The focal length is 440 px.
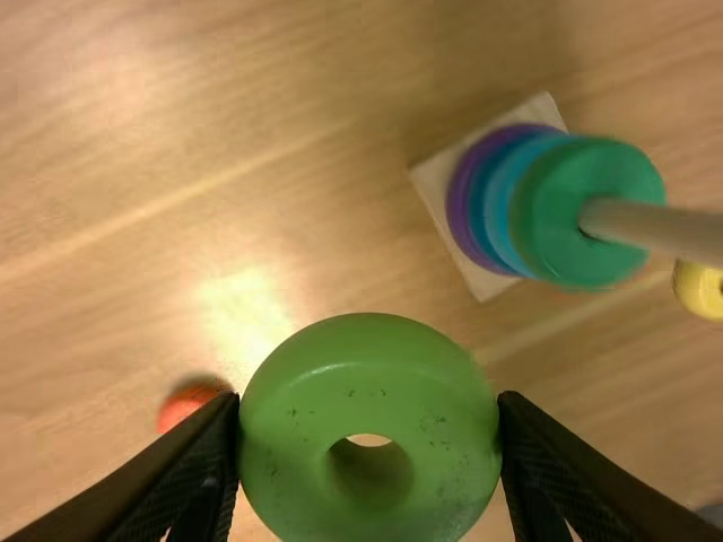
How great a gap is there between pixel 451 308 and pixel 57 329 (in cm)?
23.2

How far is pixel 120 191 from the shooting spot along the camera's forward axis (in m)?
0.24

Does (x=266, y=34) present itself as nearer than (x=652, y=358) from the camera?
Yes

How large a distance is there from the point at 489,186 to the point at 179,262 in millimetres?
174

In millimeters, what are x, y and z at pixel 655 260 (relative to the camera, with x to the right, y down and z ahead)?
(181, -5, 273)

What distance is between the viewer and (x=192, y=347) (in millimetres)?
263

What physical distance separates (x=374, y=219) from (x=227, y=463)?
18.6 cm

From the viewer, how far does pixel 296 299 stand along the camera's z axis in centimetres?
26.1

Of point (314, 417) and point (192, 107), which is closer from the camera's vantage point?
point (314, 417)

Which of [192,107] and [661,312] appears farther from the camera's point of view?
[661,312]

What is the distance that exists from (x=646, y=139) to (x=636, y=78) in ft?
0.11

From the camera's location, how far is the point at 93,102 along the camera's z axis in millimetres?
227

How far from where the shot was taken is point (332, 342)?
0.252ft

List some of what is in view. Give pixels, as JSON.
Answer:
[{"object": "light green ring", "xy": [297, 422]}]

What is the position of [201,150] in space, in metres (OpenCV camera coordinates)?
(-0.088, -0.064, 0.237)

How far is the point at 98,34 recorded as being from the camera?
0.22m

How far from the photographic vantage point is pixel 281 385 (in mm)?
74

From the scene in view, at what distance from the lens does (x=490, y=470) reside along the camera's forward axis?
0.08 metres
